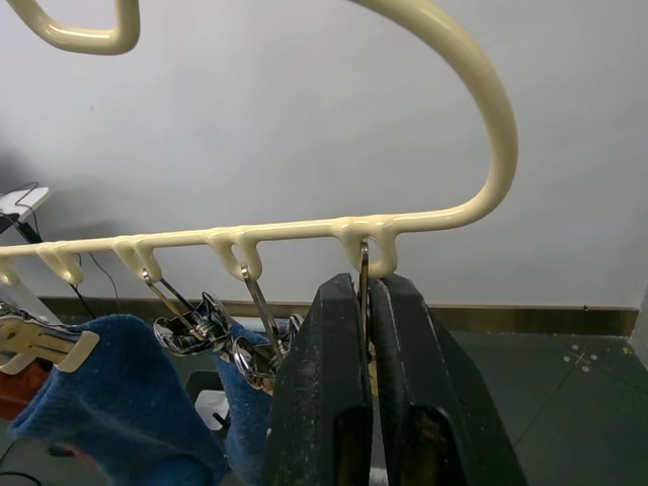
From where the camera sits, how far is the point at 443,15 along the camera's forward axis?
0.233 ft

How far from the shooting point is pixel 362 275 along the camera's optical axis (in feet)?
0.334

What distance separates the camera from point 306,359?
0.068m

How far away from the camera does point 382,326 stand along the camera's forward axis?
0.257 ft

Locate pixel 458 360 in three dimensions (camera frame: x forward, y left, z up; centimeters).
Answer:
(6.8, -2.3, -2.1)

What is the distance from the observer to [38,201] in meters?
0.957

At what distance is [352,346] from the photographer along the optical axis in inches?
2.70

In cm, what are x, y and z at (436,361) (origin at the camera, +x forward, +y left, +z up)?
(6.6, -1.9, -2.0)

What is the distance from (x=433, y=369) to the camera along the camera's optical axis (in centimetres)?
6.5

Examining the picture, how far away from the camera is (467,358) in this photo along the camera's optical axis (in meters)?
0.069

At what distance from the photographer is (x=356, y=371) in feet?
0.210

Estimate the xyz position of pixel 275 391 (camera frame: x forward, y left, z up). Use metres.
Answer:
(0.068, 0.008, -0.026)

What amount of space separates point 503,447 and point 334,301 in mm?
39
